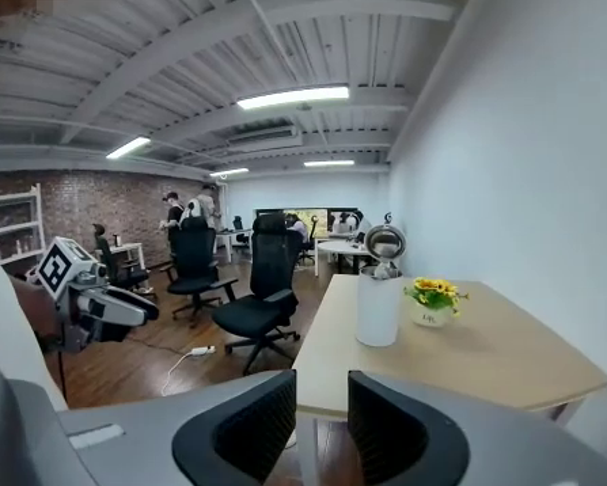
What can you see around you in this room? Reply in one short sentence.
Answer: I can see black office chairs, a wooden-topped table, a white cylindrical container, a pot of yellow flowers, a power strip, shelves and some people.
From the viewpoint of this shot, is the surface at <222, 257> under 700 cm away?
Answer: yes
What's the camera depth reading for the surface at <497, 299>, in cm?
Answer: 78
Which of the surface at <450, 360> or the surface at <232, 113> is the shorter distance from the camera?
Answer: surface at <450, 360>
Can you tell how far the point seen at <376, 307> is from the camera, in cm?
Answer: 53
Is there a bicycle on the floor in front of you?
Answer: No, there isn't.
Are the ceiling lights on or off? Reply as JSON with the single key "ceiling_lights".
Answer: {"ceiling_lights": "on"}
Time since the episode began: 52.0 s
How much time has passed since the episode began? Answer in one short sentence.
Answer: 52.0 s have passed since the episode began.
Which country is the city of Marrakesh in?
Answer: Morocco
